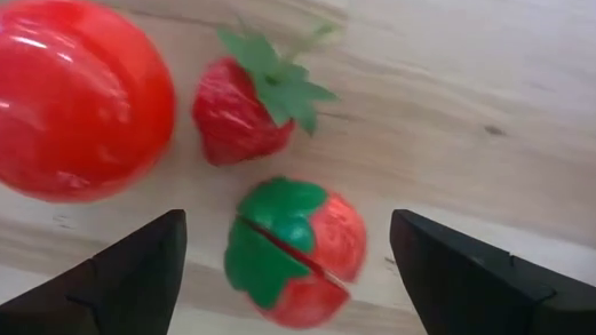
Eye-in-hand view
Q1. If the camera had to dodge the red tomato at (61, 93), which way should it dodge, right or left?
A1. Right

Q2. Reading this image like a line of Arabic text, which would you reach first, the red tomato at (61, 93) or the strawberry at (256, 90)?
A2. The strawberry

